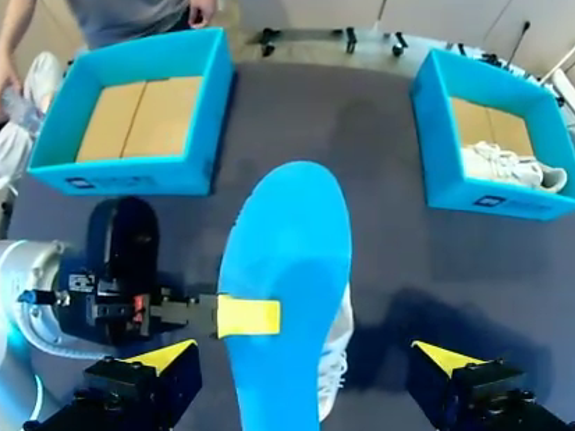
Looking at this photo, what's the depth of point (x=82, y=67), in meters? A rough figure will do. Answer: 0.50m
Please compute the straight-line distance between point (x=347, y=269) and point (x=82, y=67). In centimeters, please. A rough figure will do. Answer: 72cm
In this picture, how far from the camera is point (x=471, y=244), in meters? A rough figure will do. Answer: 0.50m
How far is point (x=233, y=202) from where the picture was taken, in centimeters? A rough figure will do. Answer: 52cm
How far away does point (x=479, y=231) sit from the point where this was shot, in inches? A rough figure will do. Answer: 20in
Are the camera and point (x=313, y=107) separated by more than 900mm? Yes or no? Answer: no
